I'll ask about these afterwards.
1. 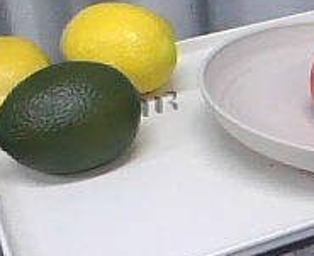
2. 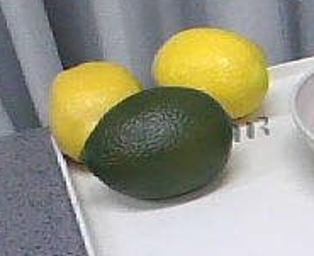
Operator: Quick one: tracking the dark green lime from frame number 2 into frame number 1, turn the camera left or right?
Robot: left
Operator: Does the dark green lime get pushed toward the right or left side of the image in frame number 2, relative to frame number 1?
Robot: right
